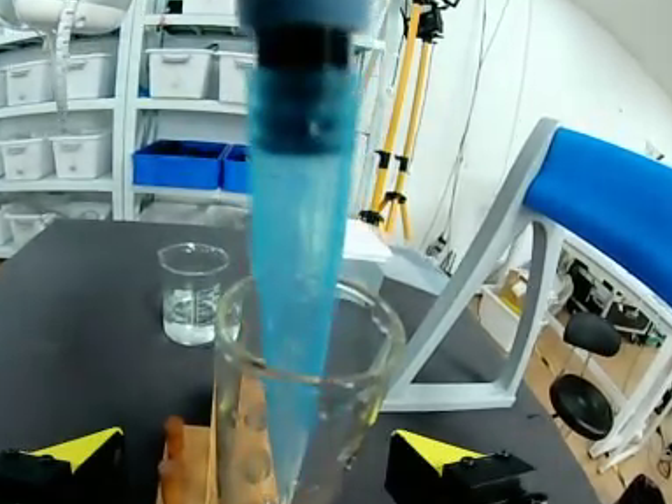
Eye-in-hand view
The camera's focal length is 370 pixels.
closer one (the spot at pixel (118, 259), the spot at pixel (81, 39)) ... The spot at pixel (118, 259)
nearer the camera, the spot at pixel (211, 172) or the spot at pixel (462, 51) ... The spot at pixel (211, 172)
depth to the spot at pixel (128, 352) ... 296 millimetres
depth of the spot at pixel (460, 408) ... 327 millimetres
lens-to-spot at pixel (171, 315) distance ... 317 millimetres
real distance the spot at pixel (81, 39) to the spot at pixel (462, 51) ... 2344 millimetres
